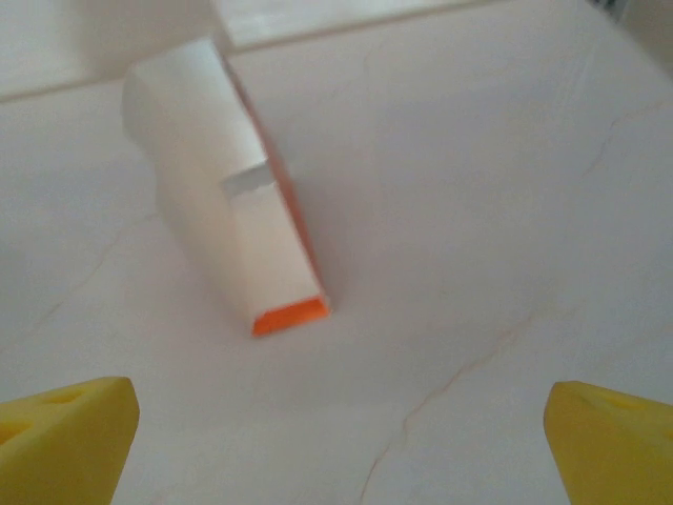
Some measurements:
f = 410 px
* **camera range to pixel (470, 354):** 239 mm
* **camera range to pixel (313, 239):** 303 mm
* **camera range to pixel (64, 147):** 417 mm
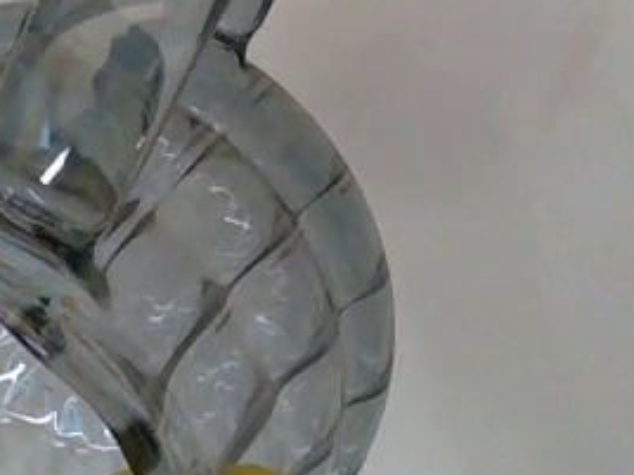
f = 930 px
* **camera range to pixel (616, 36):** 253 mm
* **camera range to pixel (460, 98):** 260 mm
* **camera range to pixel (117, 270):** 91 mm
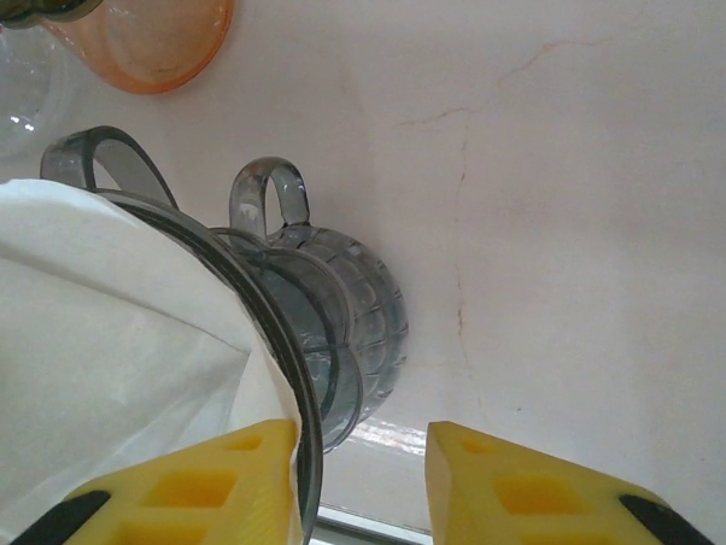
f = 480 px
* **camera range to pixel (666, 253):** 232 mm
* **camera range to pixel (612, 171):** 236 mm
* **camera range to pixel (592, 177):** 238 mm
